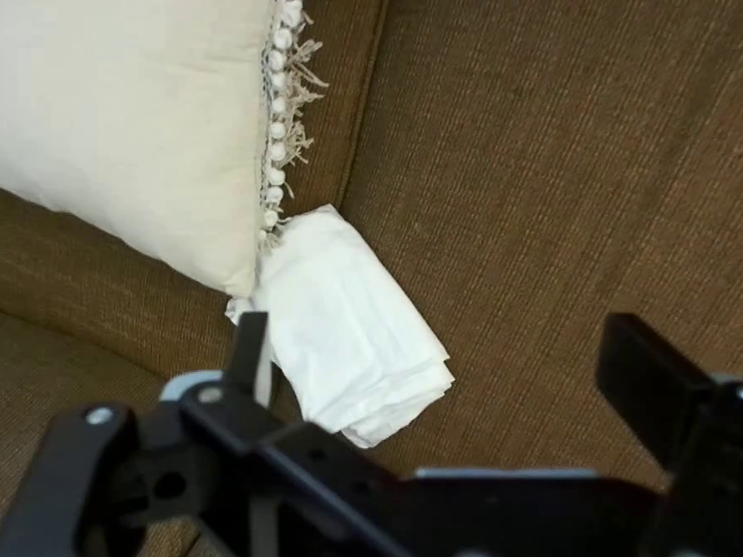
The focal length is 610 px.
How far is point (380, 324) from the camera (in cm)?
52.9
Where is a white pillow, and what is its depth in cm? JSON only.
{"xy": [68, 83], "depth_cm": 46.8}
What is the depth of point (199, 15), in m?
0.445
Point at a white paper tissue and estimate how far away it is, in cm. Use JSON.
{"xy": [362, 355], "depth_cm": 52.9}
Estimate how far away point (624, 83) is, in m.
0.437
